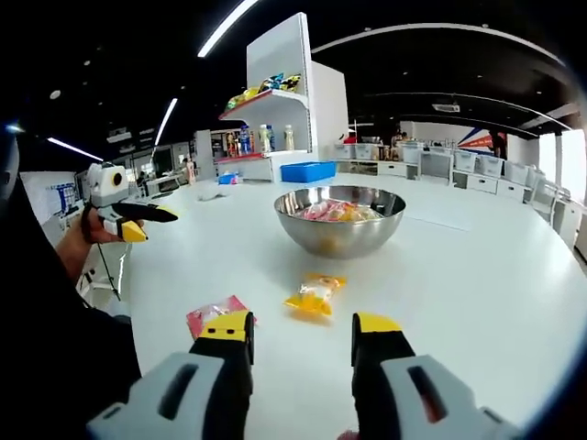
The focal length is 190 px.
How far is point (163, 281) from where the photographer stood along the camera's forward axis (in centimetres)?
24.9

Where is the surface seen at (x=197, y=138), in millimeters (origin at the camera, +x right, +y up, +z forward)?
(-3846, 3024, 5933)

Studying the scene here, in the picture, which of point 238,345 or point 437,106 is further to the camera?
point 437,106

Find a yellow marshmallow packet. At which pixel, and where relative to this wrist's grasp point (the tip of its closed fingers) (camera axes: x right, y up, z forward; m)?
[315, 296], offset (0.004, -0.027, 0.072)

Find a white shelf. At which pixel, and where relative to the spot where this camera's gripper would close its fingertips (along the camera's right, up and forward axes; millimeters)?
[281, 129], offset (-157, 696, 1122)

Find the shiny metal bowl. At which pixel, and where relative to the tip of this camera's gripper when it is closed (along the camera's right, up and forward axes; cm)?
[339, 229], offset (3.0, 4.6, 8.2)

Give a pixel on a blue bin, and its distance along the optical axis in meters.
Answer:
(309, 172), 0.946 meters

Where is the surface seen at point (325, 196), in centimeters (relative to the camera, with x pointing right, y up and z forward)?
(4.6, 4.8, 37.8)

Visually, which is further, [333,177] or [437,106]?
[437,106]

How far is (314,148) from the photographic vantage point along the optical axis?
121.5 cm

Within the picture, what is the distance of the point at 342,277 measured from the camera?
25.5 cm

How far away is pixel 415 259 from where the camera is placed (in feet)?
0.879

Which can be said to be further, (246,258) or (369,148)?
(369,148)

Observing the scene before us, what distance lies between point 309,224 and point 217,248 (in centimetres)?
22.9

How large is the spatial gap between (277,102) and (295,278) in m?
1.137

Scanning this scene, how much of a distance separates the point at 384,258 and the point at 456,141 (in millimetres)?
7954

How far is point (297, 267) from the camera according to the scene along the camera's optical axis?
0.287 m

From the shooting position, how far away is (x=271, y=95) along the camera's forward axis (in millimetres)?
917

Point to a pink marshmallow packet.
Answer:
(214, 313)

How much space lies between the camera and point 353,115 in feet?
18.245

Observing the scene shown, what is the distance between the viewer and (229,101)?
1.242 meters

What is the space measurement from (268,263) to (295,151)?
95.0 centimetres
